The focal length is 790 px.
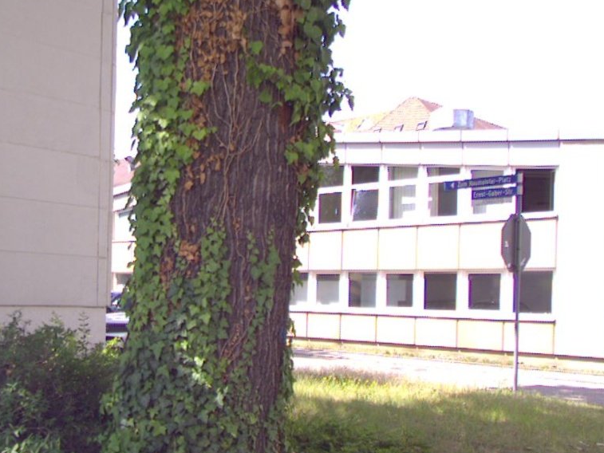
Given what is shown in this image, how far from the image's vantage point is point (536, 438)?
852cm

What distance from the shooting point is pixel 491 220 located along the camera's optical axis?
22.5 meters

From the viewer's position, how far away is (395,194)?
2497cm

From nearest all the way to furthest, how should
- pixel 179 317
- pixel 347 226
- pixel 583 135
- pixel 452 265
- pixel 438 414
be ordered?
pixel 179 317
pixel 438 414
pixel 583 135
pixel 452 265
pixel 347 226

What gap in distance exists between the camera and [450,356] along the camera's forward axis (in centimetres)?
2183

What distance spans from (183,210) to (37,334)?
1426 mm

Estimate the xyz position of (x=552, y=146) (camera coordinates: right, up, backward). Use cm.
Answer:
(594, 183, -2179)

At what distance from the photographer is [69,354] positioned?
503 cm

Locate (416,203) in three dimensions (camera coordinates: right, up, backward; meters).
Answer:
(3.16, 0.58, -24.42)

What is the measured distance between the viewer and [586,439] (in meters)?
8.91

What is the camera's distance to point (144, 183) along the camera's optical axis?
3729mm

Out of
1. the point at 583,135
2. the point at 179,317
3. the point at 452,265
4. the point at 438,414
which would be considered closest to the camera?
the point at 179,317

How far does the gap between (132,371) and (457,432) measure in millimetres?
5354

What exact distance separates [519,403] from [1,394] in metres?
8.22

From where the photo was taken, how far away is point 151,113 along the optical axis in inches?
146

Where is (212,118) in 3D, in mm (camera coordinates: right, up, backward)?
(-411, 475, -3671)

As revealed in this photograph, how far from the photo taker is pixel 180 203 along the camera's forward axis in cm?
362

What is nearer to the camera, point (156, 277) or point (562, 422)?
point (156, 277)

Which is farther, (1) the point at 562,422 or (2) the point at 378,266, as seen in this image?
(2) the point at 378,266

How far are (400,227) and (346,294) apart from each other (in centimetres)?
264

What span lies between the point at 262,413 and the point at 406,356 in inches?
566

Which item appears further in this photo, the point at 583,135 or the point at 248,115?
the point at 583,135

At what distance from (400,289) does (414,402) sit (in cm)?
1467
